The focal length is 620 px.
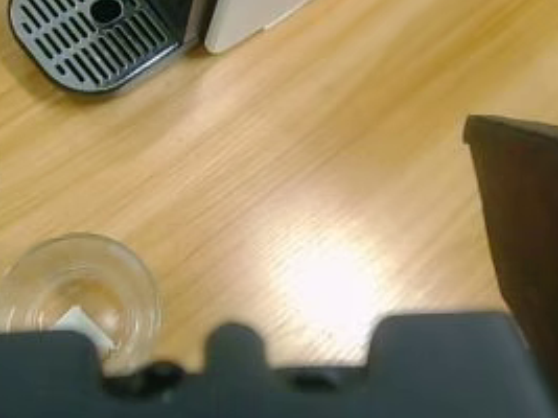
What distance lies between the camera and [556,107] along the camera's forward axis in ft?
1.498

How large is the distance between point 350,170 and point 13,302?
8.51 inches

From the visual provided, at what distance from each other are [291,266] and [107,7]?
0.616 ft

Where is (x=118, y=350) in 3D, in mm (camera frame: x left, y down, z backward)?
(88, 77, -332)

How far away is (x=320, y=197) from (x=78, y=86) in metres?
0.160

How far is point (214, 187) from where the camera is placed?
372 millimetres

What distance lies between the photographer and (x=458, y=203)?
1.369 feet

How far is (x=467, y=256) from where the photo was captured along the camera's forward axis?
16.15 inches

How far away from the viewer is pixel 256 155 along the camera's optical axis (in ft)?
1.263

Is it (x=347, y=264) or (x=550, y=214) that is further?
(x=347, y=264)

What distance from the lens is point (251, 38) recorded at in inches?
15.81

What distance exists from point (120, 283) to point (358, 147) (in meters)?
0.174

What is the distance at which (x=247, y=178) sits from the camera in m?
0.380

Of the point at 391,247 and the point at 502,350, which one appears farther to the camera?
the point at 391,247

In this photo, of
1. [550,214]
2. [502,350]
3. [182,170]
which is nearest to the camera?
[502,350]

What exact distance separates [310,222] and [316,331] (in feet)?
0.214

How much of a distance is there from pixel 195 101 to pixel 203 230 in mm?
82

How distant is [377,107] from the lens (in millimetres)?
416

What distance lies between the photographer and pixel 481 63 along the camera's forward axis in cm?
44.7

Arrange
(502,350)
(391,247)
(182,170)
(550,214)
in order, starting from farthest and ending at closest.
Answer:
(391,247) > (182,170) > (550,214) > (502,350)

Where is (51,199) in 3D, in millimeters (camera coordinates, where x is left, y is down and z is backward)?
(130, -5, -343)

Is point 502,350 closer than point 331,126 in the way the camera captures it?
Yes

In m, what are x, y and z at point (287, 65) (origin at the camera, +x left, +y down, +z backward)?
(-0.005, -0.093, -0.404)
